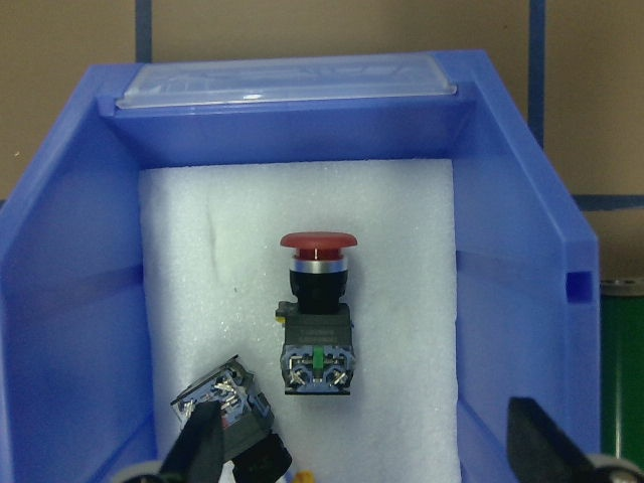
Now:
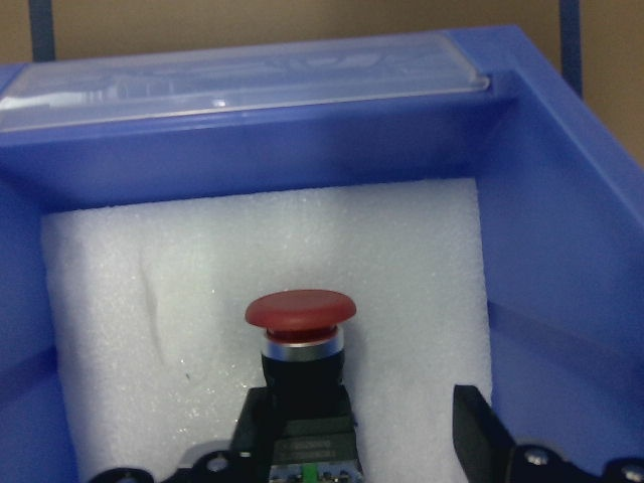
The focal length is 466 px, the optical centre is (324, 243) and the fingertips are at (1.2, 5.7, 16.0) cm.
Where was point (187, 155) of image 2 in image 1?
[248, 131]
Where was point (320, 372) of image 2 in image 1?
[329, 283]
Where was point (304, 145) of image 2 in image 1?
[328, 128]
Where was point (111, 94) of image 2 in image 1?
[200, 86]
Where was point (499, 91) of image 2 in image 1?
[463, 95]
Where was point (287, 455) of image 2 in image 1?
[303, 338]
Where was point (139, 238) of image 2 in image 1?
[207, 190]
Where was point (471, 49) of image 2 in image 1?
[447, 66]
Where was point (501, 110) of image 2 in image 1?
[465, 110]
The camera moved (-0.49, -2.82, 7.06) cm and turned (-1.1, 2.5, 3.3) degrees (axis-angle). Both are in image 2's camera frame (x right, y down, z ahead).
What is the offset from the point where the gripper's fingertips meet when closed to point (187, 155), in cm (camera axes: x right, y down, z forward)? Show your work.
Match in image 1: (248, 131)
Lens distortion: small
Without the rotation = (248, 131) rotated by (1.1, -2.5, -3.3) degrees = (220, 126)
Disparity in x = 220 - 187 = 33 px
Pixels from centre = 220 - 324 = -104 px
Depth = (focal length * move right - pixels from centre * move ahead) / disparity = (466 * (-0.49) - (-104) * 7.06) / 33 = (-228.34 - (-734.24)) / 33 = 505.9 / 33 = 15.3 cm
Right of the camera = (x - centre x) * depth / focal length = (187 - 324) * 15.3 / 466 = -4.5 cm
Down from the camera = (y - centre y) * depth / focal length = (155 - 243) * 15.3 / 466 = -2.9 cm
From the fingertips = (right, down, depth) - fingertips = (-4.5, -2.9, 15.3) - (1.2, 5.7, 16.0) = (-5.7, -8.6, -0.7) cm
If I closed now, would that point be between the fingertips? no
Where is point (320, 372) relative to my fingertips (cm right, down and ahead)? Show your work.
Match in image 1: (329, 283)
Lens distortion: small
Without the rotation = (329, 283) rotated by (1.1, -2.5, -3.3) degrees = (311, 274)
Disparity in y = 274 - 372 = -98 px
Pixels from centre = 274 - 243 = 31 px
Depth = (focal length * move down - pixels from centre * move ahead) / disparity = (466 * (-2.82) - 31 * 7.06) / (-98) = (-1314.12 - 218.86) / (-98) = -1532.98 / (-98) = 15.6 cm
Right of the camera = (x - centre x) * depth / focal length = (320 - 324) * 15.6 / 466 = -0.1 cm
Down from the camera = (y - centre y) * depth / focal length = (372 - 243) * 15.6 / 466 = 4.3 cm
From the fingertips = (right, down, depth) - fingertips = (-0.1, 4.3, 15.6) - (1.2, 5.7, 16.0) = (-1.3, -1.4, -0.4) cm
If I closed now, would that point be between the fingertips? maybe
